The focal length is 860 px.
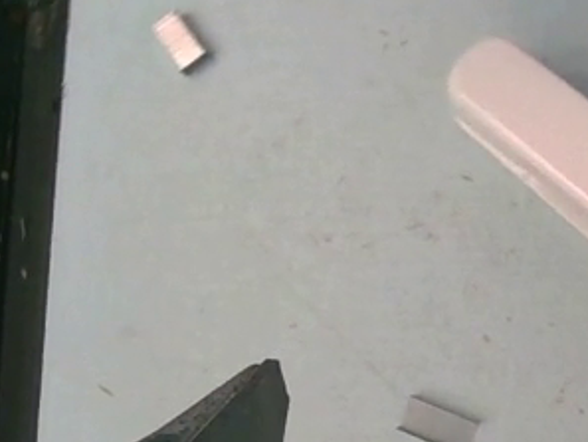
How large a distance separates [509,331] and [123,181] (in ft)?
0.519

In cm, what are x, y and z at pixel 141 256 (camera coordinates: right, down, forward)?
(-5.5, 1.4, 33.9)

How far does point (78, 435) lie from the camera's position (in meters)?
0.332

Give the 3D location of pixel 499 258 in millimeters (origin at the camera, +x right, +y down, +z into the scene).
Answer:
(75, 13, 303)

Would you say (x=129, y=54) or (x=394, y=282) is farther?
(x=129, y=54)

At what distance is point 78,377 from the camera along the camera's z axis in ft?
1.104

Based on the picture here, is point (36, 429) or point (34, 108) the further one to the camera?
point (34, 108)

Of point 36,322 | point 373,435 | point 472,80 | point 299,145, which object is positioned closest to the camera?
point 472,80

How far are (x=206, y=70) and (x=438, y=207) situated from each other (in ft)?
0.347

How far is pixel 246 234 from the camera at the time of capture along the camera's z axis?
0.330m

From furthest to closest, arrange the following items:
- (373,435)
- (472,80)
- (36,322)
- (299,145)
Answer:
1. (36,322)
2. (299,145)
3. (373,435)
4. (472,80)

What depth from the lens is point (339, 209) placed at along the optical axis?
32.2cm

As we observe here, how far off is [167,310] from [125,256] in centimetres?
2.7

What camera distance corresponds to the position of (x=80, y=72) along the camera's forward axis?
36.1 cm

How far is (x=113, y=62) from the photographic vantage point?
35.8 centimetres

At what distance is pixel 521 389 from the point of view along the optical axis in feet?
0.956

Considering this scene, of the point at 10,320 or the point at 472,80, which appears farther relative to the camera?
the point at 10,320

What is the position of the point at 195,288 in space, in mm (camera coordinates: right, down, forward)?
(-35, 26, 331)

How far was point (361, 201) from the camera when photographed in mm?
321

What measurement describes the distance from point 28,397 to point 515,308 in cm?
19.2

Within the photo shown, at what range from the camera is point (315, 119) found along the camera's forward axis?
33.2cm

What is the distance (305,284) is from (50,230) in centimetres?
10.5

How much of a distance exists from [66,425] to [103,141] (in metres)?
0.108
